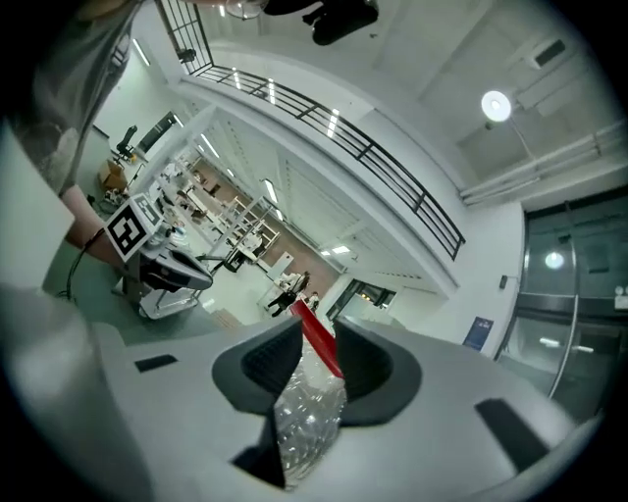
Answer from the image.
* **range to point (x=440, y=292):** 207 centimeters.
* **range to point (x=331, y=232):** 446 centimeters.
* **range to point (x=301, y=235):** 700 centimeters.
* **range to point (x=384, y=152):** 222 centimeters.
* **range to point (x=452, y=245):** 229 centimeters.
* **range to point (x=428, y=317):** 212 centimeters.
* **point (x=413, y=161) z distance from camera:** 250 centimeters.
